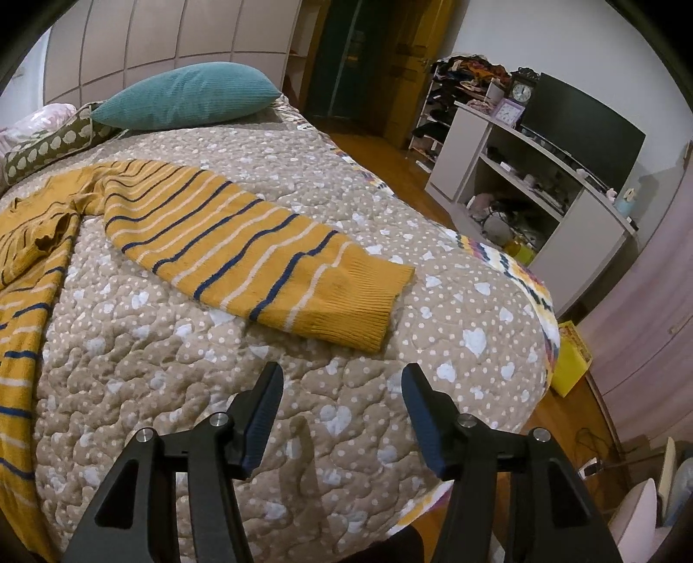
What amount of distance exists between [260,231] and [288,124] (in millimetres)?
419

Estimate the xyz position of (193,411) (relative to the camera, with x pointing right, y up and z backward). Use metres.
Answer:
(-0.080, -0.061, -0.118)

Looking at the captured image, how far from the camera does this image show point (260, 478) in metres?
0.107

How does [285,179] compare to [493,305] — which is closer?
[493,305]

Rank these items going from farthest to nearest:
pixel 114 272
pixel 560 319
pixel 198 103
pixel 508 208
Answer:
pixel 508 208 > pixel 560 319 > pixel 198 103 > pixel 114 272

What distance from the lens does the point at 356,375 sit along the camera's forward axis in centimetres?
14.8

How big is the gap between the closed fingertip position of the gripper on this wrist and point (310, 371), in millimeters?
30

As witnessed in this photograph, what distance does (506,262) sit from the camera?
22.8 cm

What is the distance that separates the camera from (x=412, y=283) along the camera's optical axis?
183mm

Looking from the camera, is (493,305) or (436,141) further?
(436,141)

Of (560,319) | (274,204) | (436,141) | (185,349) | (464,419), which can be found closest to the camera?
(464,419)

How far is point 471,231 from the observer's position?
1339 millimetres

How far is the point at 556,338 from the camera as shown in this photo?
0.184 m

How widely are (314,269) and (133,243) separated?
0.154 m

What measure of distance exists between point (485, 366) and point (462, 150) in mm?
1596

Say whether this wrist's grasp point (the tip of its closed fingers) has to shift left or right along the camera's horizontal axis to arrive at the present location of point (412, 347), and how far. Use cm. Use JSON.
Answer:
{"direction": "right", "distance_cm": 4.1}

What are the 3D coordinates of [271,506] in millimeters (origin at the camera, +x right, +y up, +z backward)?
(-35, -102, -98)

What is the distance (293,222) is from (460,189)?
1520 mm

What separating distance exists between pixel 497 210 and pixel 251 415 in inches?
62.26

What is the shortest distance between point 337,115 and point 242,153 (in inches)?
124.30

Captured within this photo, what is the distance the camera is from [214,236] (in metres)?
0.193

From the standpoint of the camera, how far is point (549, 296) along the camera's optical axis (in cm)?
20.1

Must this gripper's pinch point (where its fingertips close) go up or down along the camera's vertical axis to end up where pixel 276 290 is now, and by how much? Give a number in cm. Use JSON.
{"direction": "up", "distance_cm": 4.2}

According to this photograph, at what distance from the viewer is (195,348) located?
140 mm

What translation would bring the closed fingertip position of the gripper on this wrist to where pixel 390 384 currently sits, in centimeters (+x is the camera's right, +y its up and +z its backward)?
(2.7, -1.2, -1.3)

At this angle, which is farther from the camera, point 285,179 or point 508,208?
point 508,208

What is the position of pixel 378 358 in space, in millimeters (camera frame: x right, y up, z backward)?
(22, -35, -152)
